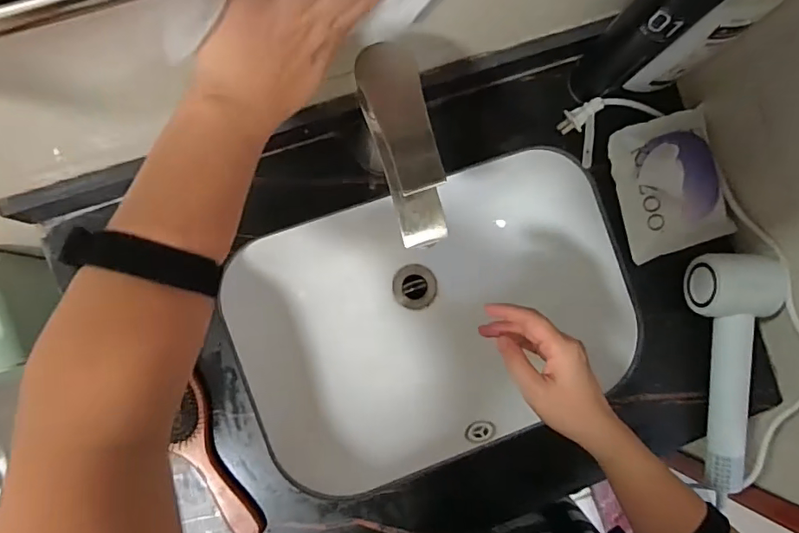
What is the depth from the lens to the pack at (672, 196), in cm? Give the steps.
Edges: (649, 121), (685, 249)
Real span across the line of sight ≈ 14.4 cm
Apparent span = sqrt((685 - 649)^2 + (249 - 121)^2) = 133 px
Focal length ≈ 510 px
Depth = focal length * real span / apparent span = 510 * 14.4 / 133 = 55.2 cm
